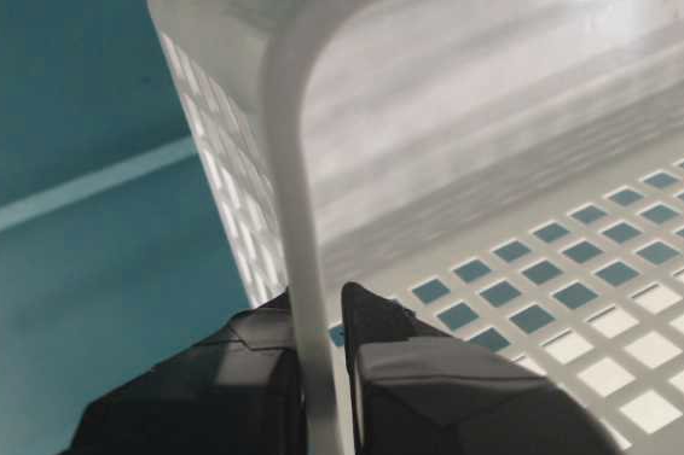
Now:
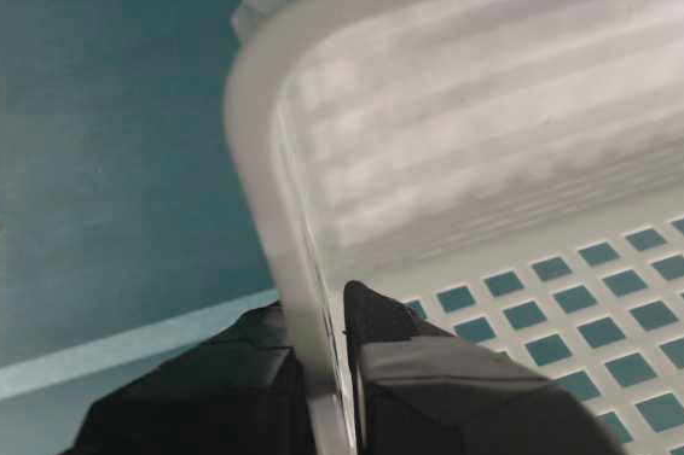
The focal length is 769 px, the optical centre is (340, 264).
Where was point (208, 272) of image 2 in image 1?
[1, 184]
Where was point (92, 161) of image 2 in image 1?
out of view
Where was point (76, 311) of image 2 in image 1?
out of view
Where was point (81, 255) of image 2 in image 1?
out of view
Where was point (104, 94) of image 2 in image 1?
out of view
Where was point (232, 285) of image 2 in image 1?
[16, 191]
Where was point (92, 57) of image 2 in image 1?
out of view
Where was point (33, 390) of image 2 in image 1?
out of view
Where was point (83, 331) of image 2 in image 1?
out of view
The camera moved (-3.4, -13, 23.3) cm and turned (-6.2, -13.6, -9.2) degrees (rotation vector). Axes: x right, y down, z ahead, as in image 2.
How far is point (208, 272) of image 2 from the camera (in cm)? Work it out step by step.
Same point in image 1: (1, 184)
Lens distortion: small
Without the rotation = (1, 184) rotated by (6.2, 13.6, 9.2) degrees = (219, 70)
Disparity in y = 70 - 272 = -202 px
Pixels from centre = 70 - 264 = -194 px
Depth = (focal length * move down - pixels from centre * move ahead) / disparity = (769 * (-13) - (-194) * 23.3) / (-202) = (-9997 - (-4520.2)) / (-202) = -5476.8 / (-202) = 27.1 cm
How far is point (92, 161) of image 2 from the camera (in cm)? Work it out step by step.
Same point in image 1: out of view, so can't triangulate
Depth ≈ 24.4 cm
